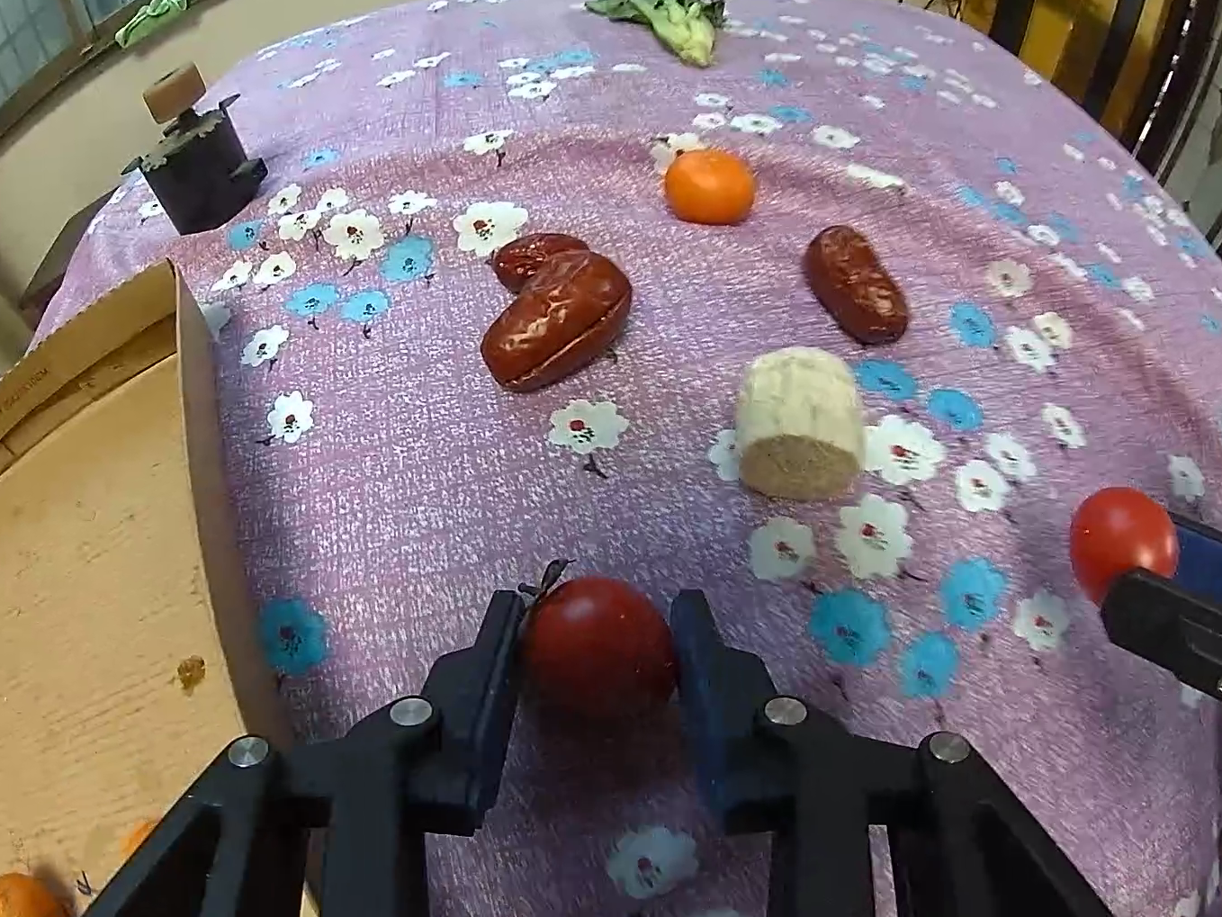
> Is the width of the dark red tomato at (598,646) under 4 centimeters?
Yes.
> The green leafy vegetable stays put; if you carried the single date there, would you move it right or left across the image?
Left.
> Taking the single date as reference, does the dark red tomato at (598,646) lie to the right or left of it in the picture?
Left.
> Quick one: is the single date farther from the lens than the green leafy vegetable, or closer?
Closer.
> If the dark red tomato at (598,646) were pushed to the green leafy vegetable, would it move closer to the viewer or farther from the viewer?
Farther.
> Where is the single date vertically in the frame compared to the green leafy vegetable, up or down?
Down.
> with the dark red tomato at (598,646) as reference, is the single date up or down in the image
Up.
